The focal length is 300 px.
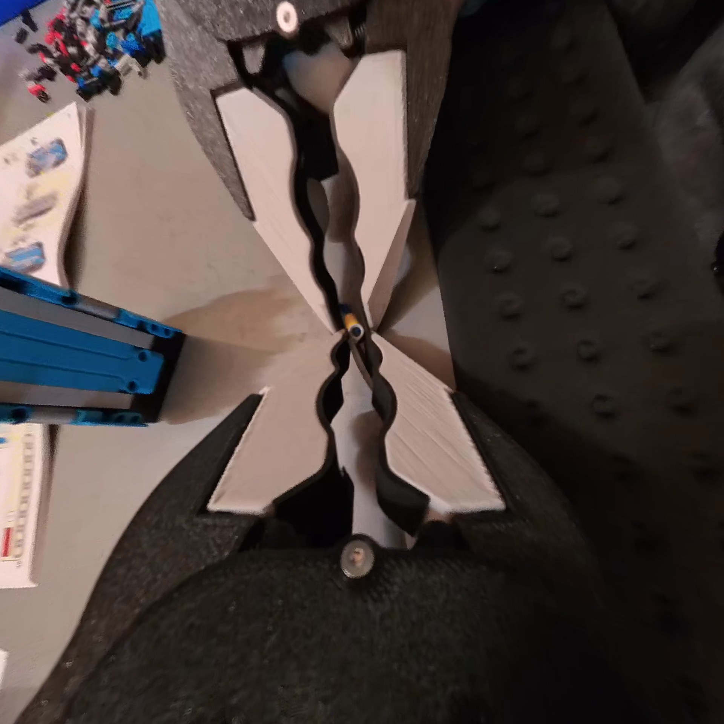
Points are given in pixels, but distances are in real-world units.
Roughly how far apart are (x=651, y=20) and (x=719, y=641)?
0.922ft

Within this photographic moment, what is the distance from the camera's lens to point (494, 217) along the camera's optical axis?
137 mm

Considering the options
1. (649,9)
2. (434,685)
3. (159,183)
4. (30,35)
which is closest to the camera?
(434,685)

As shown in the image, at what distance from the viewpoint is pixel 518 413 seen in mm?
118

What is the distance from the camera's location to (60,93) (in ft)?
0.939

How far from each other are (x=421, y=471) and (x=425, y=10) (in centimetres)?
12.7

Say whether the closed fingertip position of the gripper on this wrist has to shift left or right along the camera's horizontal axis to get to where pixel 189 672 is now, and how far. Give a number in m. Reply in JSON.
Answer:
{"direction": "left", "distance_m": 0.023}

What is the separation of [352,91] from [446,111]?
0.085 metres

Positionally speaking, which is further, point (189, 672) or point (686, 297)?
point (686, 297)

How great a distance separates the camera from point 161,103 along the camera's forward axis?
0.247 metres

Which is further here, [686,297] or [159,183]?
[159,183]

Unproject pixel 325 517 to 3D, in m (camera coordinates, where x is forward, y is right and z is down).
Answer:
(0.146, -0.018, 0.075)

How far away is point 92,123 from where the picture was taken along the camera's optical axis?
0.264 metres

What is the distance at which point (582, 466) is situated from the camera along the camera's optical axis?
0.109 meters

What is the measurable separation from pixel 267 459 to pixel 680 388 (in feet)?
0.459

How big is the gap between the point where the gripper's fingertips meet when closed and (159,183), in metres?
0.206

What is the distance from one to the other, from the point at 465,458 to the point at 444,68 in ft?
0.374

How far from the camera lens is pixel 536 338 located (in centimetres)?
12.2

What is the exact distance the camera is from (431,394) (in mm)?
94

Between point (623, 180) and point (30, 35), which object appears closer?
point (623, 180)

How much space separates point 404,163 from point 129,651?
0.136m

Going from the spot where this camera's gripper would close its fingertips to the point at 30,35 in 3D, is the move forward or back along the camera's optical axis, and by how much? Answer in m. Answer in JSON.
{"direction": "forward", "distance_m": 0.173}

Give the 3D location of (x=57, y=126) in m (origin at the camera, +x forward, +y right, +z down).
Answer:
(0.264, -0.265, -0.205)

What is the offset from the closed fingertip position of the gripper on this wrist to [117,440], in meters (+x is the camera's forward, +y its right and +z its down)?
(0.033, -0.149, 0.062)

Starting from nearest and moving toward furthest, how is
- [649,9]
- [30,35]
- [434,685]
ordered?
[434,685] < [649,9] < [30,35]

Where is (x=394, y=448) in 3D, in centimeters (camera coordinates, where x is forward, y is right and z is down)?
(7.7, 0.8, 2.2)

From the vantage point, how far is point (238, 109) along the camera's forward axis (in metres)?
0.107
